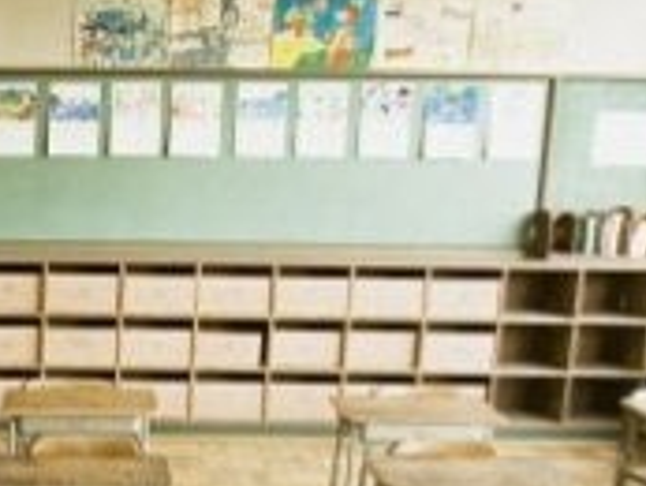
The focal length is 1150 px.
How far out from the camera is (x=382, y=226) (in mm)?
7373

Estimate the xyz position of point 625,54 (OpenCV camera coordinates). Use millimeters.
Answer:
(1755, -1110, 7488)

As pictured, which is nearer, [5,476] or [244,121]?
[5,476]

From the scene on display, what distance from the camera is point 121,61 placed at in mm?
6954

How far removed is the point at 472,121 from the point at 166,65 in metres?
1.89

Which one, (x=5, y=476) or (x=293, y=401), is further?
(x=293, y=401)

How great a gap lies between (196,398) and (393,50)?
2408mm

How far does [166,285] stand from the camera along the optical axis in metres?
6.88

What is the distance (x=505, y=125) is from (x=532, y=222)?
2.03 ft

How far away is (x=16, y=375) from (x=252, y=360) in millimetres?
1441

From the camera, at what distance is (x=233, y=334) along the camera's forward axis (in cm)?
699

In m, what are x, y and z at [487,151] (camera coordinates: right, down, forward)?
(0.96, -0.54, 7.41)

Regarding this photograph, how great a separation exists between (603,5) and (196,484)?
12.3 ft

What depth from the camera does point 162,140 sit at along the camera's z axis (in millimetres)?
7080

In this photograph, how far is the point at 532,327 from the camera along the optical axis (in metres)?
7.64

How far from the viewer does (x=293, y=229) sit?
7.26 meters

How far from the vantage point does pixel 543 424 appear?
24.5 ft

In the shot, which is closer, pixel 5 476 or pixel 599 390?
pixel 5 476

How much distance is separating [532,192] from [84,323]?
2874mm

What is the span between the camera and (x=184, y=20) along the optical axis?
700 centimetres

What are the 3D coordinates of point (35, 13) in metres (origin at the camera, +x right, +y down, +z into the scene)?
(-1.74, -1.38, 6.85)
